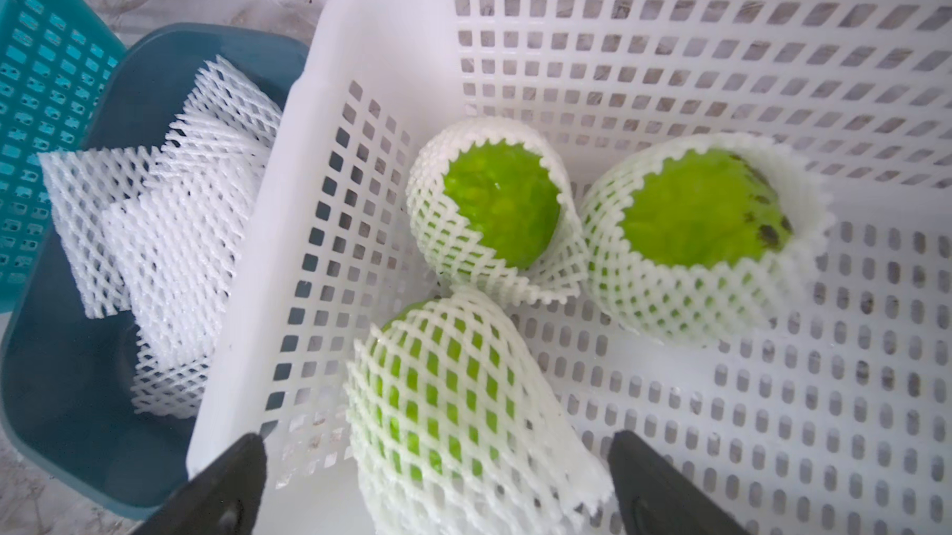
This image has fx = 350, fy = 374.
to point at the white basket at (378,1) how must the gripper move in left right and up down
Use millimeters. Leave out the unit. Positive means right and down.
(-26, -108)
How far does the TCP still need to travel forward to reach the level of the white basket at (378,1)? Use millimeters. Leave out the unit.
108
